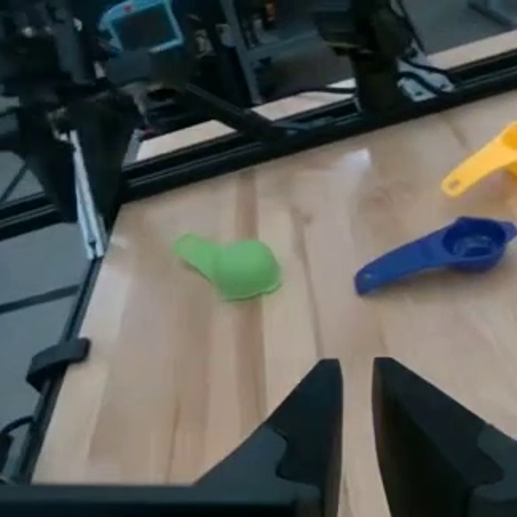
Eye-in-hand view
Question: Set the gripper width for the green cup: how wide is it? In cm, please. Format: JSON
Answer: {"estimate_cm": 4.8}

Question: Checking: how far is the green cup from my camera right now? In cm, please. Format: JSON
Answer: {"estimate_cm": 45.6}

